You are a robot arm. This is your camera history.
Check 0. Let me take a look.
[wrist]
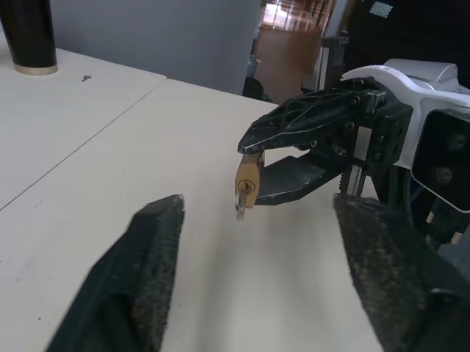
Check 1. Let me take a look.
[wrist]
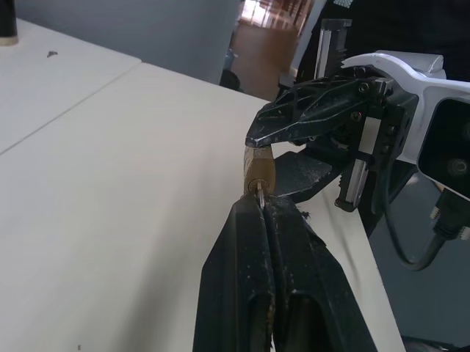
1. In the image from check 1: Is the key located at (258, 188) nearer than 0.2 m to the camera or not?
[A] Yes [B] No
[A] Yes
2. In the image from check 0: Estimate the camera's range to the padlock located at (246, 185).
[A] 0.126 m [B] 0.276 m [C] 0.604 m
[A] 0.126 m
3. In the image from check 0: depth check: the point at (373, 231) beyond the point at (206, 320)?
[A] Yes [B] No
[B] No
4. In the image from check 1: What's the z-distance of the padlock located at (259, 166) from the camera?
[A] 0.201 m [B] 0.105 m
[B] 0.105 m
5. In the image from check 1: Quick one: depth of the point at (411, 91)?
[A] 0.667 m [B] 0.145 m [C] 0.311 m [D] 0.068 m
[B] 0.145 m
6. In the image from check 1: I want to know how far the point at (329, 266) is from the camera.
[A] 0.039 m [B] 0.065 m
[B] 0.065 m
